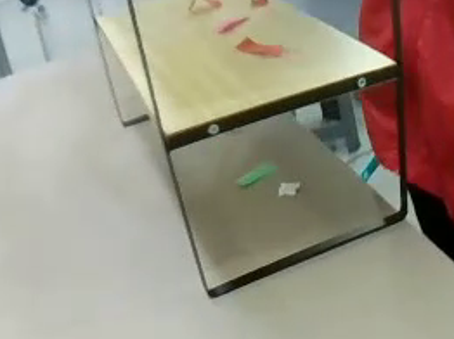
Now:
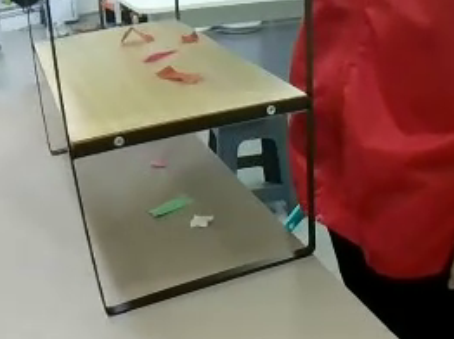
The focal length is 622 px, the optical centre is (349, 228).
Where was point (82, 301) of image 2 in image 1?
[179, 284]
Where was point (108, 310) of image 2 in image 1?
[209, 292]
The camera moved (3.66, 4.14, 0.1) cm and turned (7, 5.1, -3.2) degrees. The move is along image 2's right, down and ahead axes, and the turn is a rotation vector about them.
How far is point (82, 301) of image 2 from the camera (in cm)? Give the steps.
Same point in image 1: (179, 284)
Lens distortion: too large to triangulate
Depth ≈ 53.0 cm
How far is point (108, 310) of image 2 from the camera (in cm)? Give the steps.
Same point in image 1: (209, 292)
Lens distortion: too large to triangulate
Depth ≈ 51.6 cm
